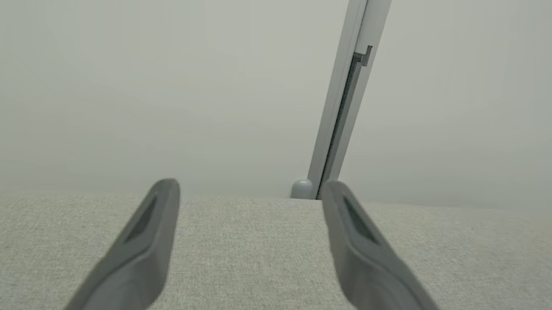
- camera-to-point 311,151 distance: 70.8 centimetres
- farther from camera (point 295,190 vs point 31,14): point 295,190
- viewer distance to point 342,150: 72.4 centimetres
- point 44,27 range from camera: 54.3 centimetres
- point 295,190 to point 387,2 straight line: 36.5 centimetres
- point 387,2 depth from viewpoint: 61.3 centimetres
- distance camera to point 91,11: 54.5 centimetres
